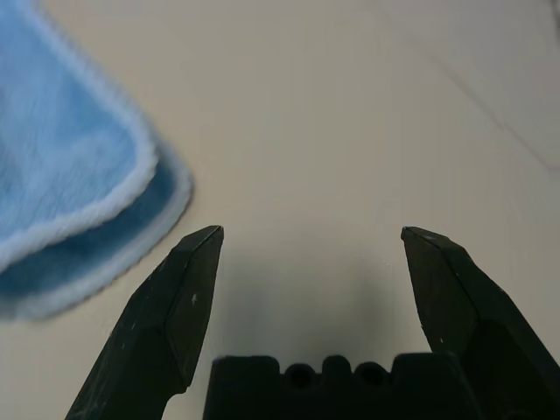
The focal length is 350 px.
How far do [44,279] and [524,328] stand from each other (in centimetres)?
17.5

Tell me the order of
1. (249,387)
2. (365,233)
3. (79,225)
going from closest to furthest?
(249,387) → (79,225) → (365,233)

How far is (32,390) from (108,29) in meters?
0.190

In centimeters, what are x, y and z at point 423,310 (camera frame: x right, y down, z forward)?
(4.6, 3.1, 10.5)

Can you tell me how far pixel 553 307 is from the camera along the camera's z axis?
0.252 meters

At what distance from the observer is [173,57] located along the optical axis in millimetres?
211

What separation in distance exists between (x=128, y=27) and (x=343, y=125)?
0.492ft

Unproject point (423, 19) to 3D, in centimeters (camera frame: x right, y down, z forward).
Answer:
(14.1, -17.9, 32.1)

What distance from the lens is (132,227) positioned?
170 millimetres

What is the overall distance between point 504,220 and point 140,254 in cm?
26.4

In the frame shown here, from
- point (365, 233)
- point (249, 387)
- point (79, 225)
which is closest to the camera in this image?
point (249, 387)

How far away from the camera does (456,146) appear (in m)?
0.276

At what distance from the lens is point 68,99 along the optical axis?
0.576ft

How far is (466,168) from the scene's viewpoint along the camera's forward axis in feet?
0.890

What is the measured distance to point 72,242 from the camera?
0.519ft

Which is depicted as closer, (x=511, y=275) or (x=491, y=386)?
(x=491, y=386)

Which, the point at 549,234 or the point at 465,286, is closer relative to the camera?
the point at 465,286

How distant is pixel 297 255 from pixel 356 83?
0.146 meters

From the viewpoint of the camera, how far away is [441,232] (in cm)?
24.0

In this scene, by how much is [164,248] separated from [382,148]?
6.50 inches

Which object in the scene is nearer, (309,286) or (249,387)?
(249,387)

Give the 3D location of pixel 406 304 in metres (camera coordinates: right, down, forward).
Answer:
(0.082, 0.059, 0.211)

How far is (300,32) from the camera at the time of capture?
258 mm
